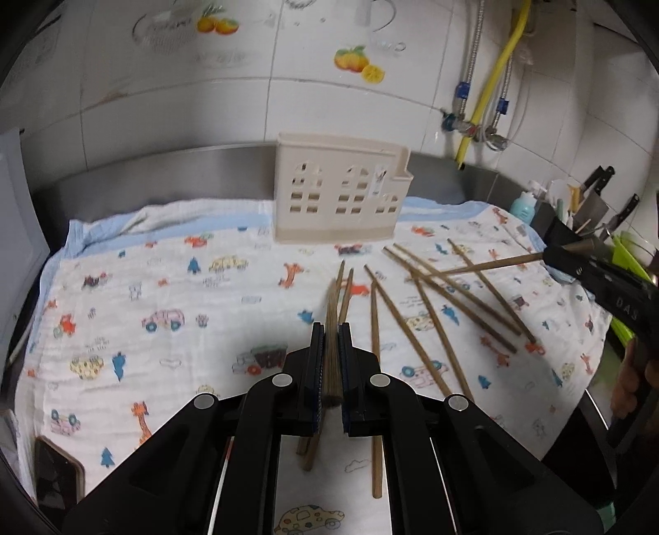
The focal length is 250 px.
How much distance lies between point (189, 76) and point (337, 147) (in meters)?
0.261

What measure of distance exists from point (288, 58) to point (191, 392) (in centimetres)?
44.9

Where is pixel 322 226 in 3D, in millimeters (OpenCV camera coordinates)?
(-14, -55, 349)

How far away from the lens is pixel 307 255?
33.9cm

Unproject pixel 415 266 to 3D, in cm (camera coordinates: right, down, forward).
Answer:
(12.1, 0.0, 35.6)

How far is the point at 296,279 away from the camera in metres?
0.300

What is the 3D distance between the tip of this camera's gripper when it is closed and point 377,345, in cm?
12.9

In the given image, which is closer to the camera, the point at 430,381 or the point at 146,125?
the point at 430,381

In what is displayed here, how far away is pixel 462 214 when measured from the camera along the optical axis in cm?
54.7

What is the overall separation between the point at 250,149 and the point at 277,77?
5.02 inches

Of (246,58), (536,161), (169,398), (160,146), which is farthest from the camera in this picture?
(536,161)

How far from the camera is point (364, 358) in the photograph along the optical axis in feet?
0.293

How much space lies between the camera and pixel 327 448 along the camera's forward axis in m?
0.161

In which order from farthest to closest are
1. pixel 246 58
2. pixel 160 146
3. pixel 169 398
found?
pixel 160 146 > pixel 246 58 > pixel 169 398

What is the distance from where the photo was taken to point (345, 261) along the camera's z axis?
13.41 inches

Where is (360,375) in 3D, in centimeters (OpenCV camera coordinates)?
(0.9, 3.7, 7.9)

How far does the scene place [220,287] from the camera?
0.269 m

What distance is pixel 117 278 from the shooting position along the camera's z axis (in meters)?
0.241

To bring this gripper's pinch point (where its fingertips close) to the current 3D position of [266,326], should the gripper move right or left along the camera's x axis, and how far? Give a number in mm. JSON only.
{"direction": "left", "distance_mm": 65}

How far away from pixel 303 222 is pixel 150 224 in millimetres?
247

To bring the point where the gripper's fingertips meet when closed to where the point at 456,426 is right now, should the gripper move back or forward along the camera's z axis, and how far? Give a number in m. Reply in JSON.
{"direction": "back", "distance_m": 0.080}

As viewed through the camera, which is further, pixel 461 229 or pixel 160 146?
pixel 461 229

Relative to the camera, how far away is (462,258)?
0.396m

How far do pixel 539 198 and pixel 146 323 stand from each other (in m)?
0.818

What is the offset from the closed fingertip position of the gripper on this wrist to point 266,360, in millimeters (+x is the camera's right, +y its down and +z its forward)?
(-60, 51, 83)

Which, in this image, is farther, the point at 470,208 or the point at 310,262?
the point at 470,208

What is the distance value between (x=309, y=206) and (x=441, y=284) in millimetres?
211
